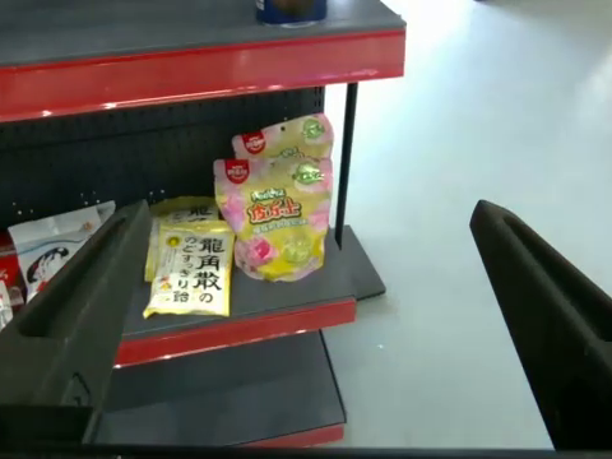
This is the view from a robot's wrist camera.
which one closer to camera, pixel <443, 82> or the snack packets at <195, 262>? Tell me briefly.
=> Should be the snack packets at <195, 262>.
Give me the direct distance from pixel <148, 112> to pixel <393, 223>. No need to be exact. Tell me briefly.
=> Just about 3ft.
please estimate depth for pixel <533, 29>
No need to be exact. Tell me briefly.
=> 9ft or so.
So how far away from us is pixel <72, 148> in this picture? No need to be exact. Tell me briefly.
=> Approximately 2ft.
Camera-to-pixel <393, 223> range? No need to be exact. Tell me briefly.
=> Around 5ft.
Tell me: pixel <151, 413> or pixel <148, 112>, which is nearer the camera? Tell me briefly.
=> Pixel <148, 112> is nearer the lens.
distance from pixel <443, 82> to pixel <151, 413>? No need to be exact. Tell me briefly.
=> They're about 7ft apart.
Report the point-to-point distance between pixel <533, 29> and the snack packets at <195, 262>. No need to be exact. Tell me briefly.
=> Best guess: 9ft.
